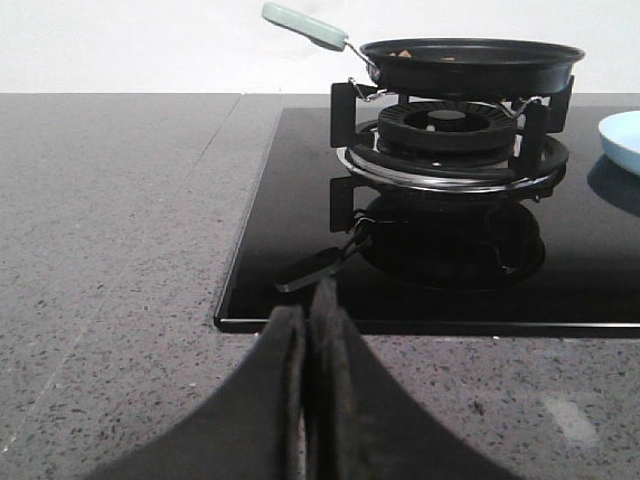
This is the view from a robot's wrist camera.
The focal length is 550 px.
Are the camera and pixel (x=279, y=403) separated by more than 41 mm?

Yes.

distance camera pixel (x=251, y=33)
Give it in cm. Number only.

67.7

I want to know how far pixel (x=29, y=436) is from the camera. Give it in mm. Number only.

196

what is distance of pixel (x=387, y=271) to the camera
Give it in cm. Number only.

29.0

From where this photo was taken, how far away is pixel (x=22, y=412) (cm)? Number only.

20.7

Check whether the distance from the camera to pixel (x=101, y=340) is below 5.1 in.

No.

